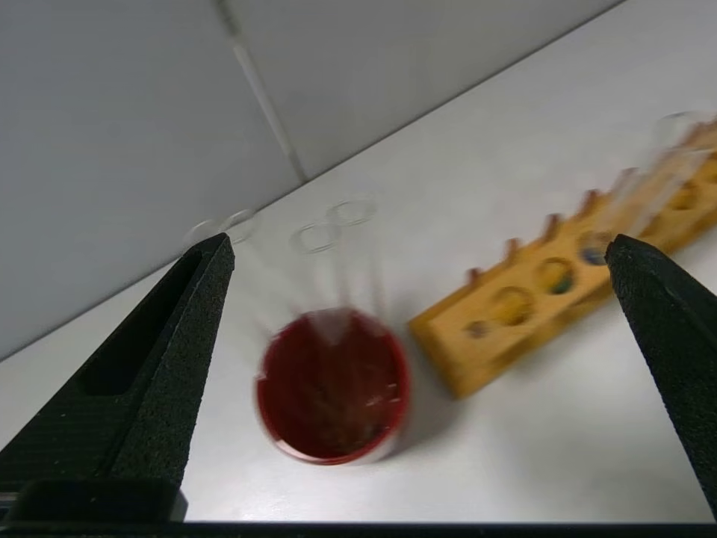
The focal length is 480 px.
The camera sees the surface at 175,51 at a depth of 27.2 cm.
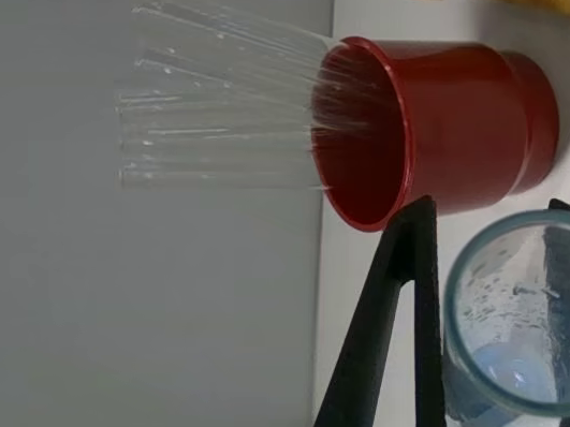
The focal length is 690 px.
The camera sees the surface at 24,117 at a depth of 42.7 cm.
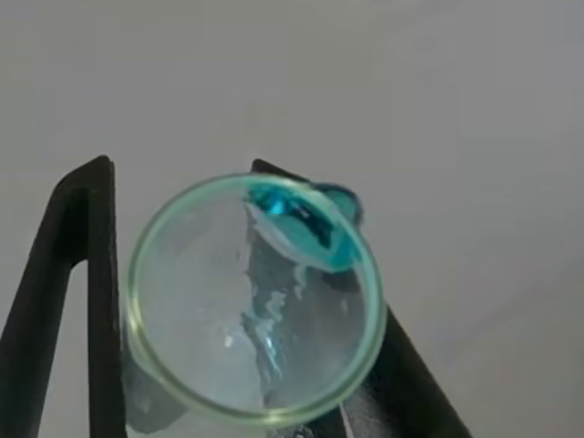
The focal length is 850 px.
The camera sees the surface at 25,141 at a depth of 40.9 cm.
